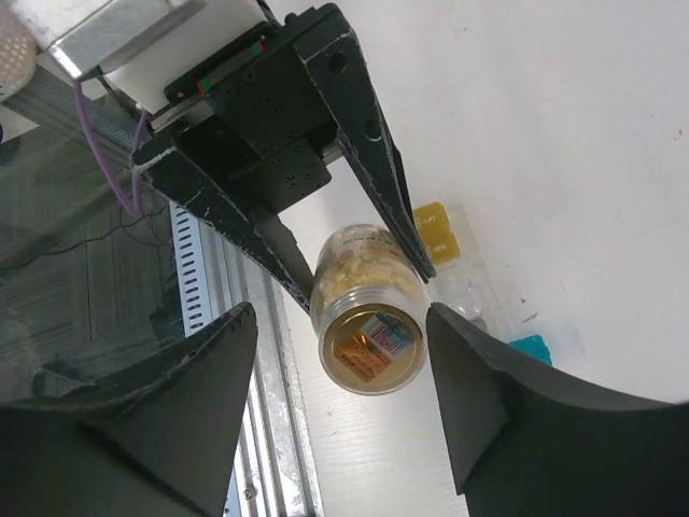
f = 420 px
**Question:** Give the 3D distance separating the spot at pixel [440, 463] and the spot at pixel [453, 373]. Measure in inches. Return JSON.
**Answer:** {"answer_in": 12.1}

**Question:** What's the depth to the spot at pixel [196, 187] in inches? Return JSON.
**Answer:** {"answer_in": 6.8}

**Question:** Report the depth value at the spot at pixel [453, 373]. Measure in inches. Return JSON.
**Answer:** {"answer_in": 4.4}

**Question:** For this photo, is the spot at pixel [178, 349] or the spot at pixel [441, 319] closer to the camera? Return JSON.
**Answer:** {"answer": "spot at pixel [178, 349]"}

**Question:** The spot at pixel [518, 179] or the spot at pixel [361, 330], which one's closer? Return JSON.
**Answer:** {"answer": "spot at pixel [361, 330]"}

**Question:** How far is the spot at pixel [361, 330] to the spot at pixel [196, 187] in inches? Return JSON.
**Answer:** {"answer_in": 3.5}

**Question:** I'd like the distance from the camera to the spot at pixel [440, 463]. Measure in inches. Return JSON.
**Answer:** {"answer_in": 14.7}

**Question:** How far apart, point to point, are the spot at pixel [178, 349] and the spot at pixel [441, 319] in inches? Return JSON.
**Answer:** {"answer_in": 2.9}

